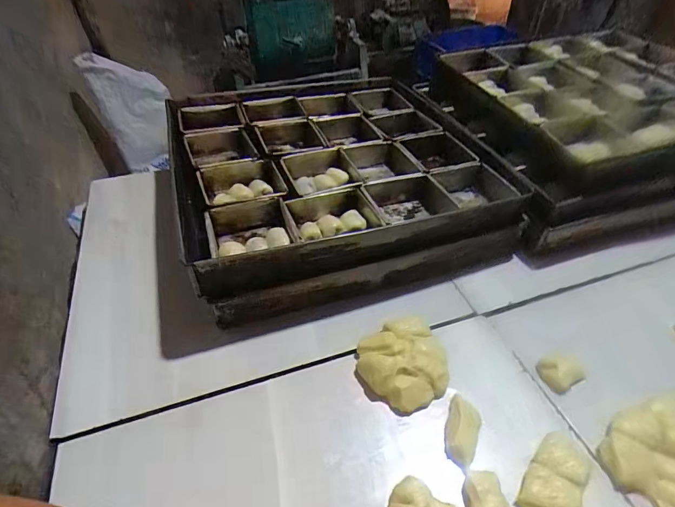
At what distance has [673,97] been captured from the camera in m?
0.691

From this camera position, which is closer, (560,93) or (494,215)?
(494,215)

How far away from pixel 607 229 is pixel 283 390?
528 mm

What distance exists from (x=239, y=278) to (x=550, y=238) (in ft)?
1.439

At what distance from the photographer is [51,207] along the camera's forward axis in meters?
1.375

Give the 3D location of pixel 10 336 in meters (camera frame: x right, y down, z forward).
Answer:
(-0.865, 0.218, 1.072)

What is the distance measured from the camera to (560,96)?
730 mm

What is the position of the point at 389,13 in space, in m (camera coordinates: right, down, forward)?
(0.309, -1.433, 2.421)

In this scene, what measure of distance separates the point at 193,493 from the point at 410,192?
47.1 cm

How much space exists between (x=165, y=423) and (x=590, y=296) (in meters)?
0.566

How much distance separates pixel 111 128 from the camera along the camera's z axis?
76.00 inches

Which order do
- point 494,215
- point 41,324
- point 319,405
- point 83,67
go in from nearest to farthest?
point 319,405 → point 494,215 → point 41,324 → point 83,67

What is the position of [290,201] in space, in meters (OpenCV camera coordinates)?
(-0.063, -0.069, 0.539)

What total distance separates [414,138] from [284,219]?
0.319m

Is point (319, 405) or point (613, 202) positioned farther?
point (613, 202)

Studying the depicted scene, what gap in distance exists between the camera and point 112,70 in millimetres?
1700

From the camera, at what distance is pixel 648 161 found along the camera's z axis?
0.548 meters

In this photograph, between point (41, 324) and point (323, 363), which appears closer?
point (323, 363)

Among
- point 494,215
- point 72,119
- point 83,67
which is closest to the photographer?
point 494,215

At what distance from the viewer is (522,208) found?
0.547 meters

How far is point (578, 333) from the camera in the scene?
579mm

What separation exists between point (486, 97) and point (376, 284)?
41.2cm

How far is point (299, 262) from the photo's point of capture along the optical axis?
467mm
